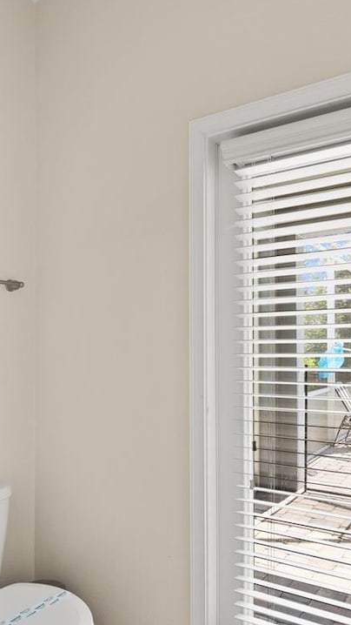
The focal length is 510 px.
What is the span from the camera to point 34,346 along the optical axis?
228 cm

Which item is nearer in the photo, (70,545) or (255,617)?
(255,617)

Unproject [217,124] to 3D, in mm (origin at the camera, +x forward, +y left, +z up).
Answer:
(1726, -141, 615)

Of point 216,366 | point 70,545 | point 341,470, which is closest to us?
point 341,470

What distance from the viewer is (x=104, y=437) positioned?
200cm

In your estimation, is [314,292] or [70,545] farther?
[70,545]

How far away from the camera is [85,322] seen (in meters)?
2.09

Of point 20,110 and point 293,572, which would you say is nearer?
point 293,572

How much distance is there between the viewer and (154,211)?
6.21 feet

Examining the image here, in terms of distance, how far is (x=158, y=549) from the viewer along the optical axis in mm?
1811

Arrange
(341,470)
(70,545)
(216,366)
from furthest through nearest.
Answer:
1. (70,545)
2. (216,366)
3. (341,470)

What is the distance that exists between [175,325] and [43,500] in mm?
1038

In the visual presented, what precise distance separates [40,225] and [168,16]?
3.19ft

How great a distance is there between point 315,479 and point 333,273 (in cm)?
63

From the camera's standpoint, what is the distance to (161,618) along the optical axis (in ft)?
5.86

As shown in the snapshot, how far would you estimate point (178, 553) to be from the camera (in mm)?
1756

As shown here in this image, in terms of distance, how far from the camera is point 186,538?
5.70 feet

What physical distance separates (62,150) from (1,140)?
0.24 m

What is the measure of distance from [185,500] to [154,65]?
156cm

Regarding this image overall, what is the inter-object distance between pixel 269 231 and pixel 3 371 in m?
1.23

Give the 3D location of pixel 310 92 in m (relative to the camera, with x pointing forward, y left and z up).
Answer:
(1.54, -0.40, 0.65)

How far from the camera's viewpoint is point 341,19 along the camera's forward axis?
4.95 ft

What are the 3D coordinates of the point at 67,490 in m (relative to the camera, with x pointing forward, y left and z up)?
(2.12, 0.45, -0.74)
